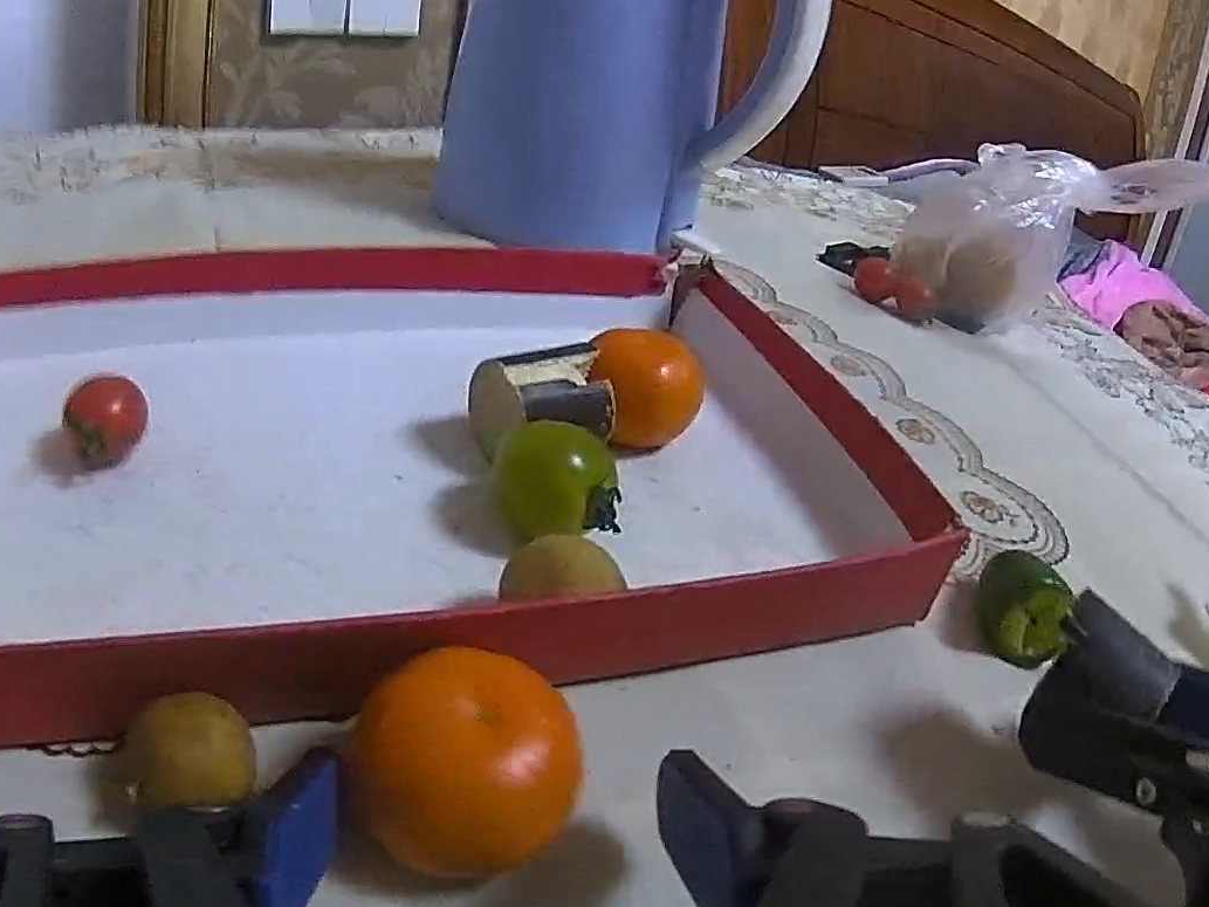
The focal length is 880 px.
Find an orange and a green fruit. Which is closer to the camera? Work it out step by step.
Orange: at (468, 744), depth ≈ 14.6 cm
Green fruit: at (553, 475), depth ≈ 22.6 cm
Compare the depths: 14.6 < 22.6
Closer: orange
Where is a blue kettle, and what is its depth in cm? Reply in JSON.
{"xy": [585, 137], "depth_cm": 39.7}
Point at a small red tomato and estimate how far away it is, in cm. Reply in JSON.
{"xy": [104, 412], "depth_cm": 22.6}
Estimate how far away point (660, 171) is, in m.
0.416
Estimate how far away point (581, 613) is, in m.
0.179
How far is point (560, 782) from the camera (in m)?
0.151
